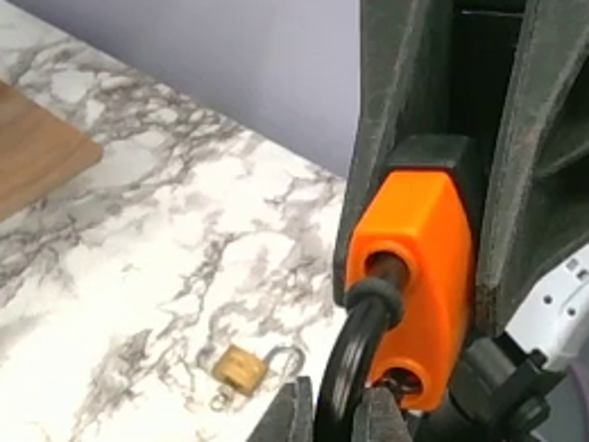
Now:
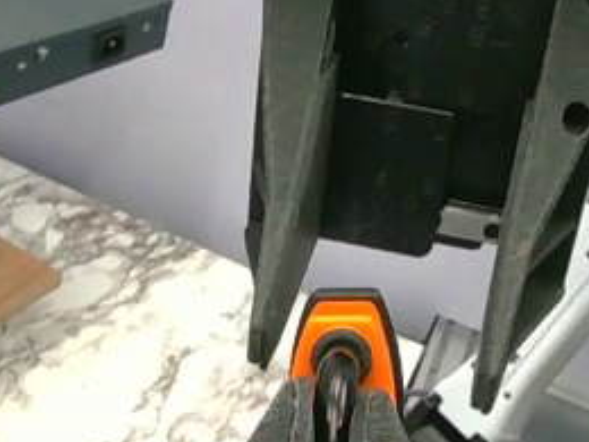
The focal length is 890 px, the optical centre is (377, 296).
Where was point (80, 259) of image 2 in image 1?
[121, 133]
